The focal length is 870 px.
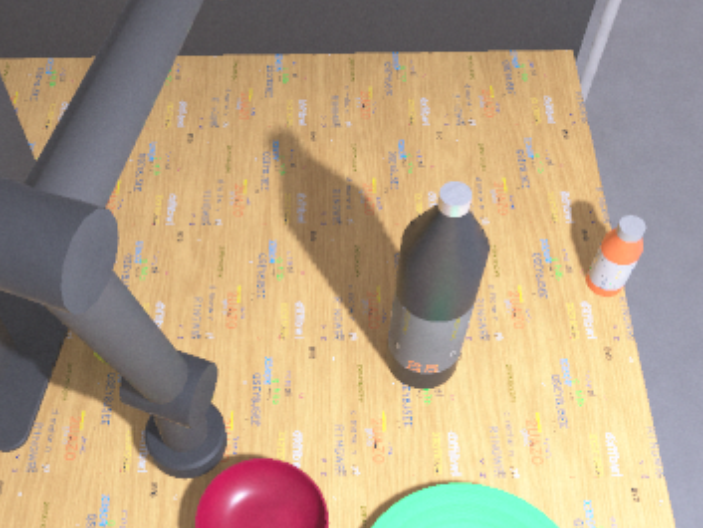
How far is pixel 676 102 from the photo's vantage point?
2.322 metres

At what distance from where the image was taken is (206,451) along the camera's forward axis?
0.954 m

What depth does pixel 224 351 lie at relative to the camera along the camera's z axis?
1.068 m

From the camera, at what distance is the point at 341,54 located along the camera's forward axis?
138.1cm

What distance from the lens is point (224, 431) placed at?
97.1 centimetres

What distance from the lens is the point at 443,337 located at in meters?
0.950

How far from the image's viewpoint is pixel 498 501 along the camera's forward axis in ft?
3.121

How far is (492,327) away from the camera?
3.615ft
